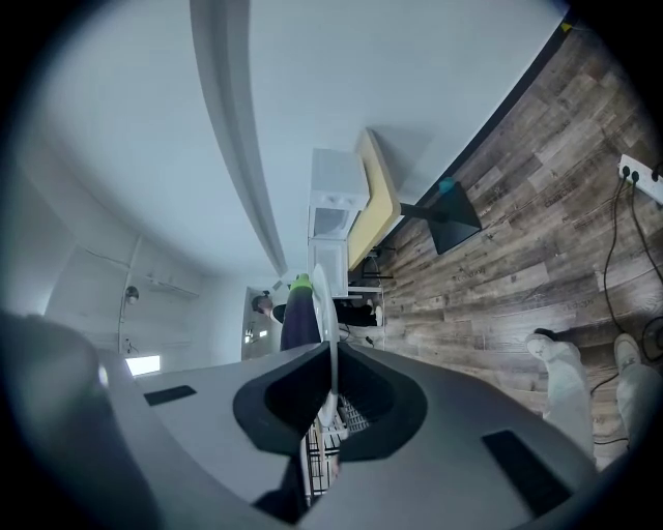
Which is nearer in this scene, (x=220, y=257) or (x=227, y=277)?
(x=220, y=257)

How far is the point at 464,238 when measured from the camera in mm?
829

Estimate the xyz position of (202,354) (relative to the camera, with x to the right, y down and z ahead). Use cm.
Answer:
(-253.6, 174.1, 224.4)

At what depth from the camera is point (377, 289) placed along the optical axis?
201.5 cm

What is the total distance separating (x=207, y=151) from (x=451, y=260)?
1672 mm

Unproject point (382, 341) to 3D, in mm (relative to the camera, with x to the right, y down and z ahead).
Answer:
(635, 992, 1862)

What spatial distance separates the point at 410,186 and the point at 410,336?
1.340m

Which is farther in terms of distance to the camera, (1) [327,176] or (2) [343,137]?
(2) [343,137]

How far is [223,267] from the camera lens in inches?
93.76

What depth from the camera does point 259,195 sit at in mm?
1171

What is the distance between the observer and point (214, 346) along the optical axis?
2.360 meters

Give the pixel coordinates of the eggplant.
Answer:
(298,315)

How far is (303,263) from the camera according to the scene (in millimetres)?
2721

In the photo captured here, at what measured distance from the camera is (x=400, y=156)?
2.715 ft

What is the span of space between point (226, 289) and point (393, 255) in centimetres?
309.1

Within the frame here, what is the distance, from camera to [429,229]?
1.183 metres

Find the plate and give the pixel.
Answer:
(322, 301)

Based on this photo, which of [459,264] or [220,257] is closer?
[459,264]

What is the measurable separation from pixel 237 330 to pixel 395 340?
8.885 feet
